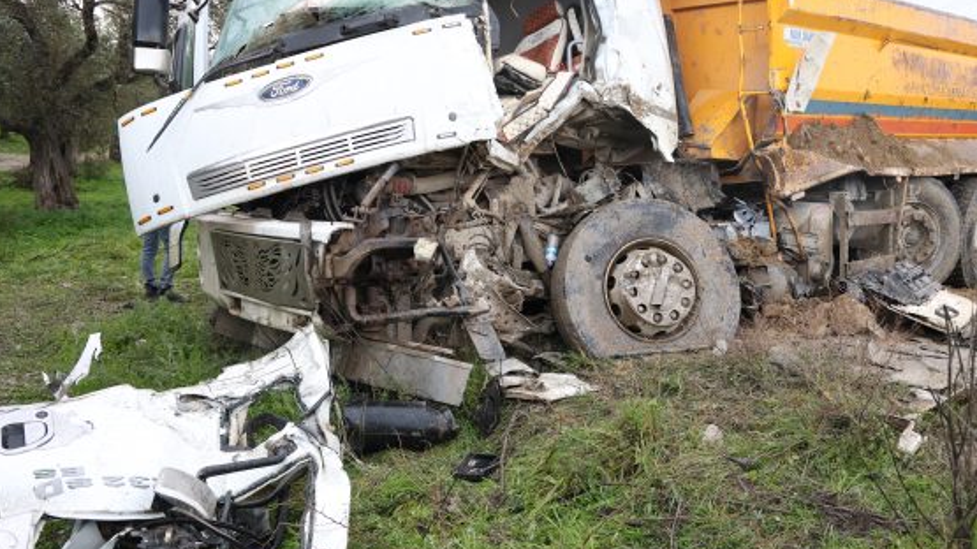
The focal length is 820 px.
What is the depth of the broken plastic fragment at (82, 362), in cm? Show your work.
Opposite edges: (101, 334), (57, 400)
Actual size ≈ 31.9 cm
Size in pixels = √((101 − 57)² + (400 − 334)²) = 79 px
Depth = focal length × actual size / size in pixels = 820 × 31.9 / 79 = 331.1 cm
